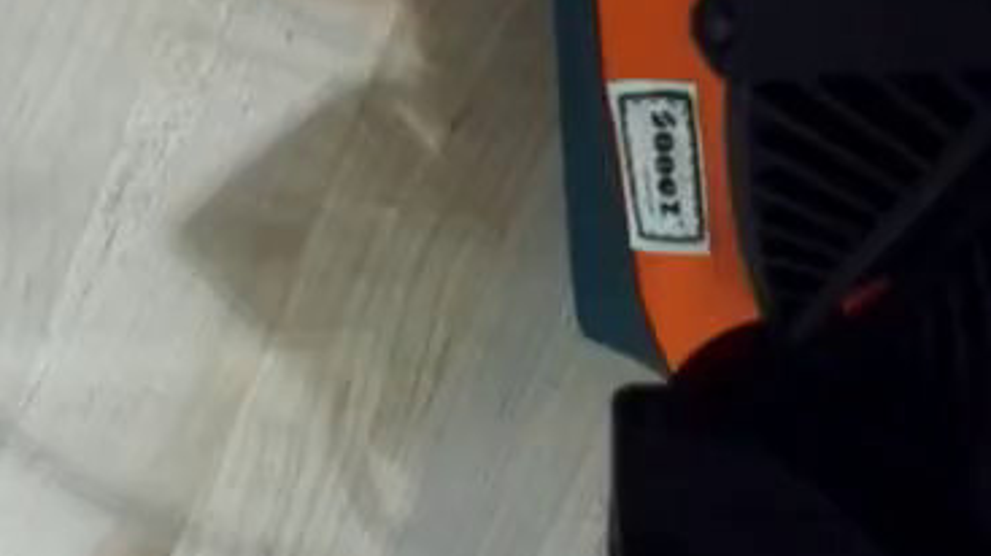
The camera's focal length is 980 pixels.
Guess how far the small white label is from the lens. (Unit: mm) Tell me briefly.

That's 173 millimeters.

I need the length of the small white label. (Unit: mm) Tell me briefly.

It measures roughly 31 millimeters.

